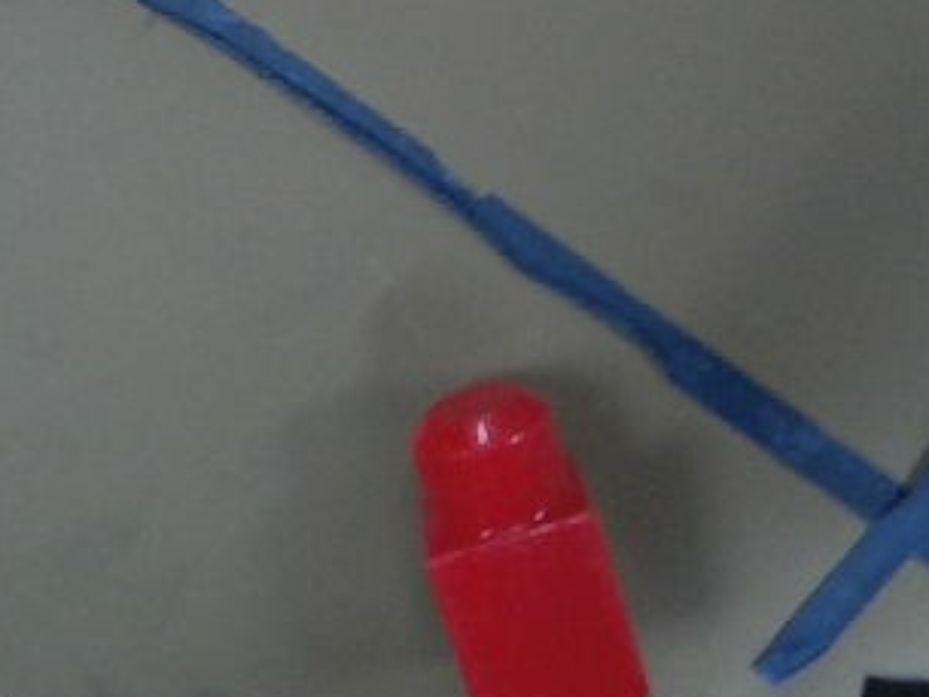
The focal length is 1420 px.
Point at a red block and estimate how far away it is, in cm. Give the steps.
Location: (522, 564)
Opposite edges: (433, 581), (599, 529)
Size in the image = sqrt((599 - 433)^2 + (581 - 529)^2) = 174 px
Real size: about 3.0 cm
Distance = focal length * real size / size in the image = 1420 * 3.0 / 174 = 24.5 cm
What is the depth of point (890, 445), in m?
0.272
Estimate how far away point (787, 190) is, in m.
0.262
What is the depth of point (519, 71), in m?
0.259
